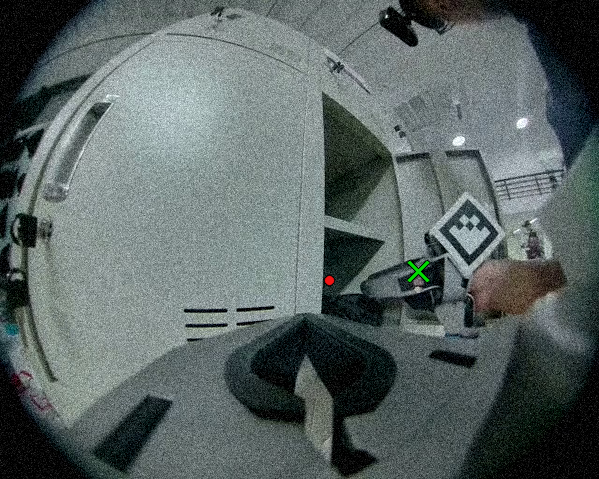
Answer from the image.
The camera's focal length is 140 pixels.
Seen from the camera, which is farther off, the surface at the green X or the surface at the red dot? surface at the red dot
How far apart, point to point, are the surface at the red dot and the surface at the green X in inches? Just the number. 14.2
